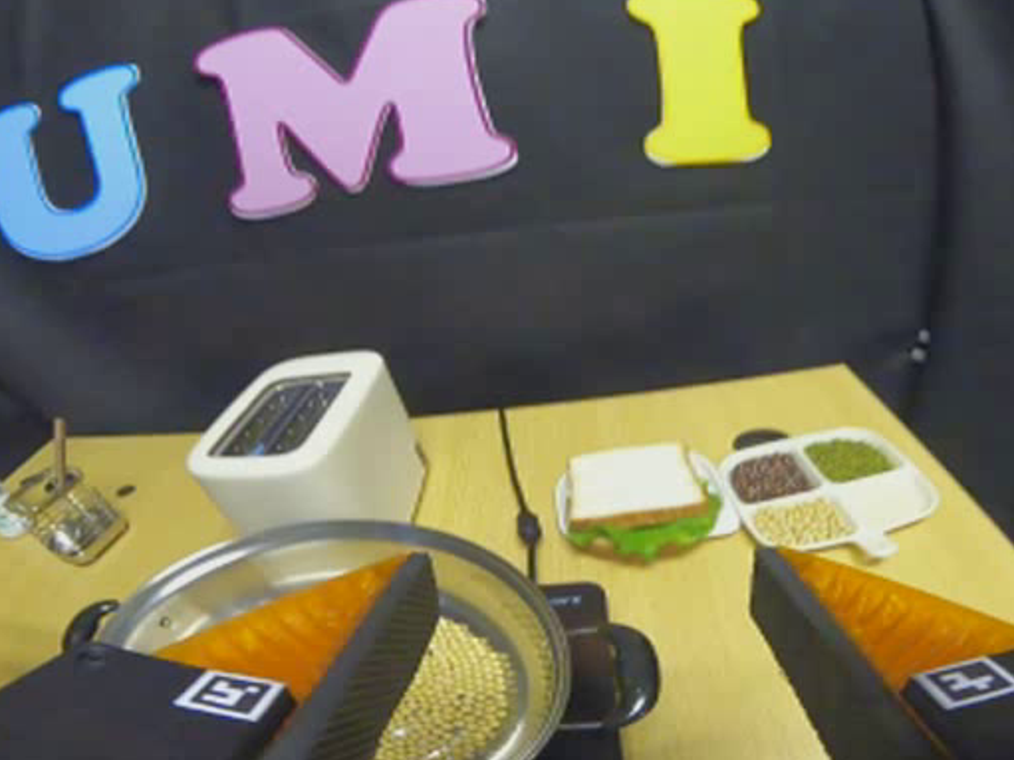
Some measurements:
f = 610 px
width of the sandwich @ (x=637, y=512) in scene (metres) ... 0.103
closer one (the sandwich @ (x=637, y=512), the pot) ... pot
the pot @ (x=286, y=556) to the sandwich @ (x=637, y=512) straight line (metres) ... 0.233
